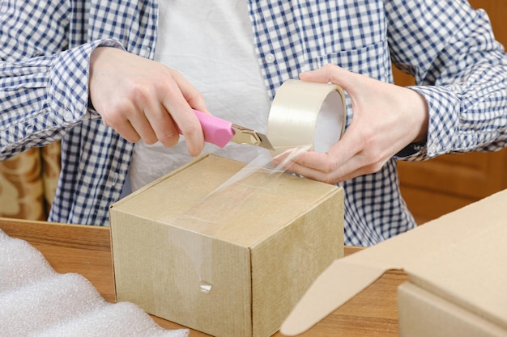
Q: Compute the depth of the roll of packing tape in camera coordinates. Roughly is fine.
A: about 95 cm
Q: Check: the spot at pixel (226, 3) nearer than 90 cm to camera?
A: nope
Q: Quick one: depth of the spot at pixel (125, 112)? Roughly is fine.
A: about 98 cm
